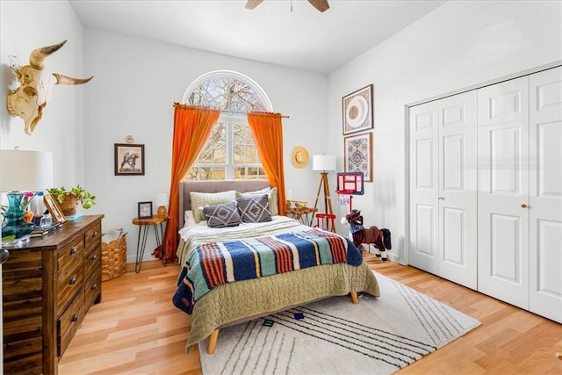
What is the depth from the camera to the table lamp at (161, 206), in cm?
352.5
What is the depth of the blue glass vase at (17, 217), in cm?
165.9
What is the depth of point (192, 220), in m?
3.520
